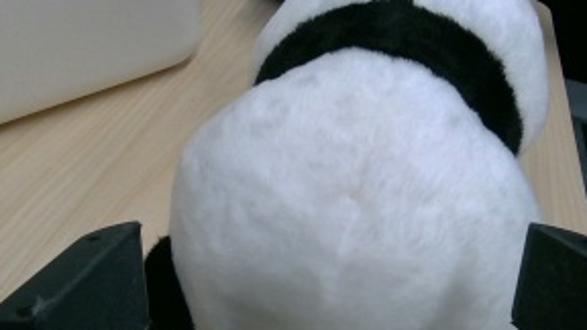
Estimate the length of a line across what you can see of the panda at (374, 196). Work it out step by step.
Real size ≈ 11.6 cm
Endpoints: (173, 183), (537, 208)
Size in pixels = sqrt((537 - 173)^2 + (208 - 183)^2) = 365 px
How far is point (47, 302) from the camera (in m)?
0.062
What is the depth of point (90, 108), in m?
0.296
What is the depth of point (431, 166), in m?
0.124
